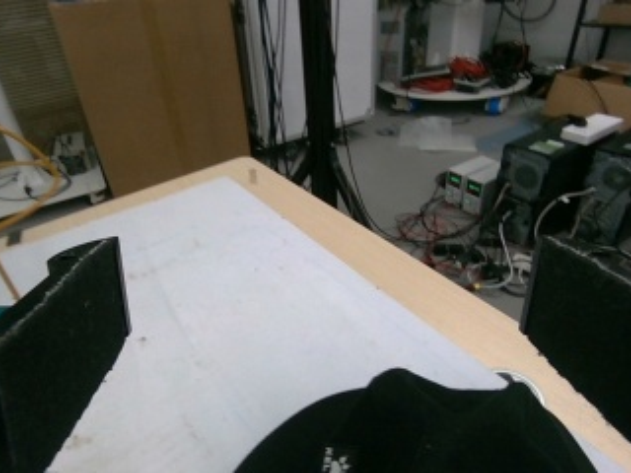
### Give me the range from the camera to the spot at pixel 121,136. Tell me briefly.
The estimated depth of the spot at pixel 121,136 from the camera is 194 cm.

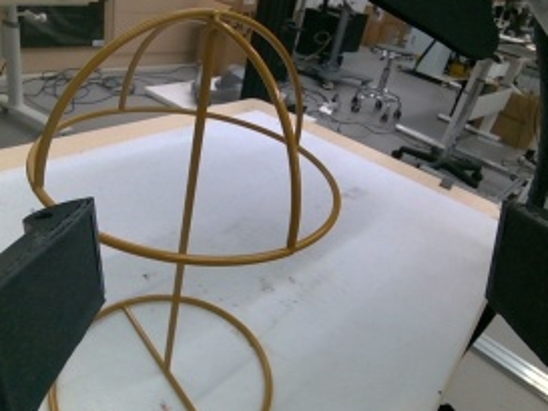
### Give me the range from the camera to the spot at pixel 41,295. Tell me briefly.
The estimated depth of the spot at pixel 41,295 from the camera is 7 cm.

